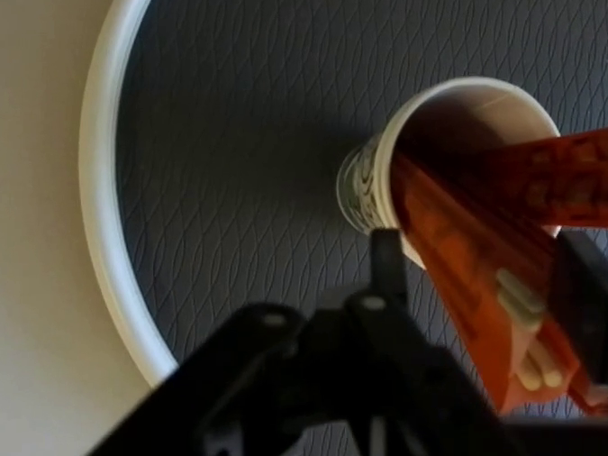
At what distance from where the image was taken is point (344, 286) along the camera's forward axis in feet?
1.276

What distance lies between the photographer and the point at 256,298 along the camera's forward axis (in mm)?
379

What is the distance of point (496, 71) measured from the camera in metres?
0.409

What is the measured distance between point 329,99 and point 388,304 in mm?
277

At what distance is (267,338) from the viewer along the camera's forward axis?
0.374ft

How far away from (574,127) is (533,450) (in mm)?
373

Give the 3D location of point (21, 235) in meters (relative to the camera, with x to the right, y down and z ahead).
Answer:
(-0.150, 0.004, 0.368)

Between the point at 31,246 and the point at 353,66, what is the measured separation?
0.206 m

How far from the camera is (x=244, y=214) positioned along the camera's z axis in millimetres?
377

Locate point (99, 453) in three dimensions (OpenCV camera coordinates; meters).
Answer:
(-0.027, 0.030, 0.091)

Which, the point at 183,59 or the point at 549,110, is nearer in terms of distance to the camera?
the point at 183,59

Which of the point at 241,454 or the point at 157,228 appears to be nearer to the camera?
the point at 241,454

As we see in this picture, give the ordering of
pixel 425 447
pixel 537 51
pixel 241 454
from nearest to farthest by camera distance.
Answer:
pixel 425 447
pixel 241 454
pixel 537 51

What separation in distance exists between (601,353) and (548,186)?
15.6 centimetres

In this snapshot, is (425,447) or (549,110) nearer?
(425,447)

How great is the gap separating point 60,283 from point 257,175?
0.121 meters

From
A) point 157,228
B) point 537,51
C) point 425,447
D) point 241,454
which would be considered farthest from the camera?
point 537,51

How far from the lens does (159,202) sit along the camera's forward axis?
0.368m

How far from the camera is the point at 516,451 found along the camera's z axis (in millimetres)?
77

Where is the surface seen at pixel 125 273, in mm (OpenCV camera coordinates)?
(-94, 24, 361)

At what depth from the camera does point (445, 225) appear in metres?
0.218

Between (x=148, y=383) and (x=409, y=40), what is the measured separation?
25.0 centimetres

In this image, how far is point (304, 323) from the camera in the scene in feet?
0.402
